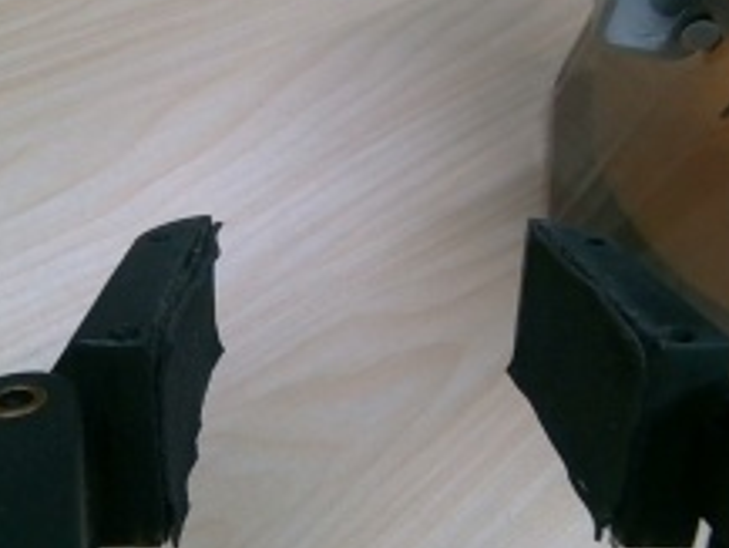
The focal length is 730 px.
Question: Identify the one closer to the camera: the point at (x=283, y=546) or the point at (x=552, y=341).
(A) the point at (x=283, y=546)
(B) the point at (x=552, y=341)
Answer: B

